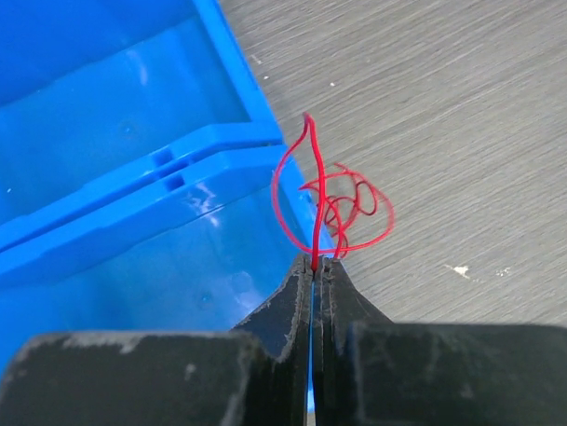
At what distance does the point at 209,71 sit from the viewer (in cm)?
34.6

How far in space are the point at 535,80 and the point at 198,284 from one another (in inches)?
13.03

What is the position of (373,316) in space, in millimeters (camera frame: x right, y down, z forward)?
(21, 24, 91)

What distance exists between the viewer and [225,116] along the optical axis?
34.2 centimetres

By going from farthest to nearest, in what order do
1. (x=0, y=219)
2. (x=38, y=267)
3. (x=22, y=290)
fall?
(x=0, y=219) → (x=22, y=290) → (x=38, y=267)

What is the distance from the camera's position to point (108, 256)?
329 millimetres

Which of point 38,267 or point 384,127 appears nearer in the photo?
point 38,267

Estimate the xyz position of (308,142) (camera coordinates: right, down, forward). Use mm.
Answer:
(22, -59, 335)

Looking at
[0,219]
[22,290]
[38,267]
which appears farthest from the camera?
[0,219]

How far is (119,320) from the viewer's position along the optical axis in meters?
0.343

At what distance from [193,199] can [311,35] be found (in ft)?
0.590

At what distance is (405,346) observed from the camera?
32mm

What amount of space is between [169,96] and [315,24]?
0.136 metres

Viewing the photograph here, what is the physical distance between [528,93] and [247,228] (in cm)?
26.3

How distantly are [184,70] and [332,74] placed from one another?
124 millimetres

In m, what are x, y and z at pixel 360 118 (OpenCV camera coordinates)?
(0.065, -0.079, 0.333)

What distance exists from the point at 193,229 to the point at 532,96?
0.306 meters

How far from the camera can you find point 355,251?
0.329 meters

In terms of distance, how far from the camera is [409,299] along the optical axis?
0.323 meters

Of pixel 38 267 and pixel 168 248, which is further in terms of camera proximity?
pixel 168 248

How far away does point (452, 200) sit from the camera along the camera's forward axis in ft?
1.059

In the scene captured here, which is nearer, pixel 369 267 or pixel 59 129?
pixel 369 267

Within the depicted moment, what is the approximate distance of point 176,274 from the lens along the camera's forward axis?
1.114 feet
